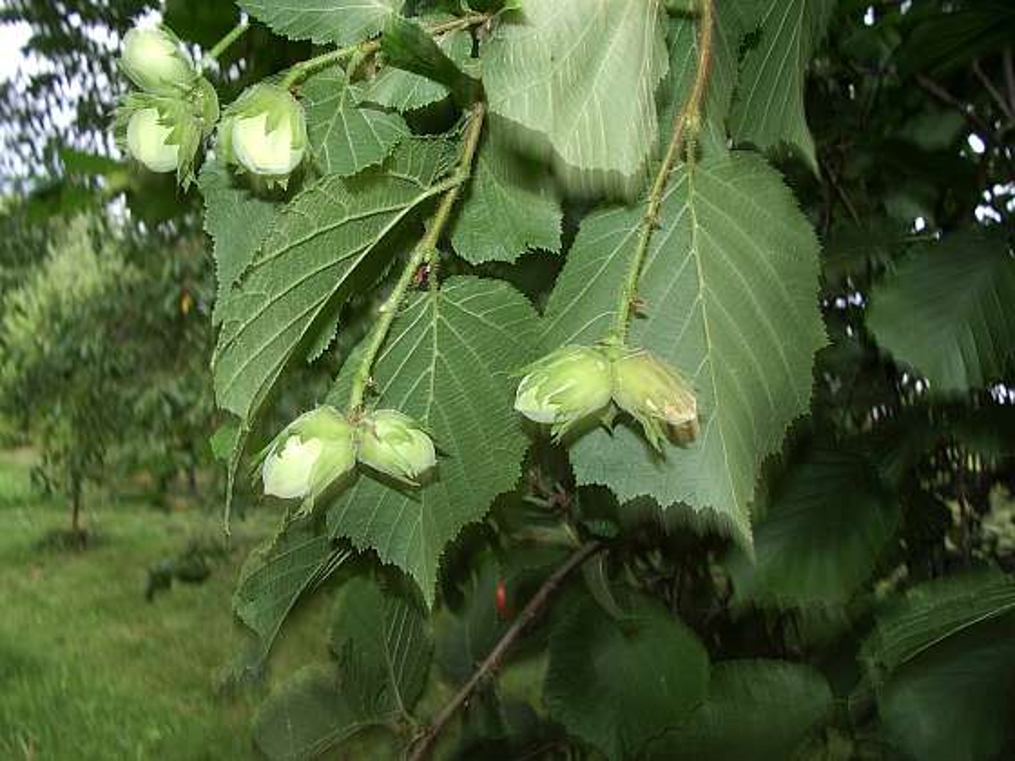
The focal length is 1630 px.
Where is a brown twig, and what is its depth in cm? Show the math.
Pixel: (954, 102)
Opposite edges: (918, 75), (992, 131)
Span in the image = sqrt((992 - 918)**2 + (131 - 75)**2) = 93 px
Actual span ~ 4.7 cm
Distance from the camera = focal length * actual span / span in the image = 1630 * 4.7 / 93 = 82.4 cm
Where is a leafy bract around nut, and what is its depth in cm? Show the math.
Pixel: (167, 127)
Opposite edges: (120, 145), (218, 107)
Span in the image = sqrt((218 - 120)**2 + (145 - 107)**2) = 105 px
Actual span ~ 2.6 cm
Distance from the camera = focal length * actual span / span in the image = 1630 * 2.6 / 105 = 40.4 cm
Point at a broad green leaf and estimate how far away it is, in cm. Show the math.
Pixel: (704, 328)
Opposite edges: (693, 513), (722, 158)
Span in the image = sqrt((722 - 693)**2 + (513 - 158)**2) = 356 px
Actual span ~ 9.4 cm
Distance from the camera = focal length * actual span / span in the image = 1630 * 9.4 / 356 = 43.0 cm
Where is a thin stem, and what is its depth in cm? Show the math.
Pixel: (417, 258)
Opposite edges: (348, 406), (483, 105)
Span in the image = sqrt((483 - 348)**2 + (406 - 105)**2) = 330 px
Actual span ~ 7.9 cm
Distance from the camera = focal length * actual span / span in the image = 1630 * 7.9 / 330 = 39.0 cm
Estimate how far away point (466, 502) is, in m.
0.434
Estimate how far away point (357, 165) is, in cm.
39.6
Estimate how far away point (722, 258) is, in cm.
43.5
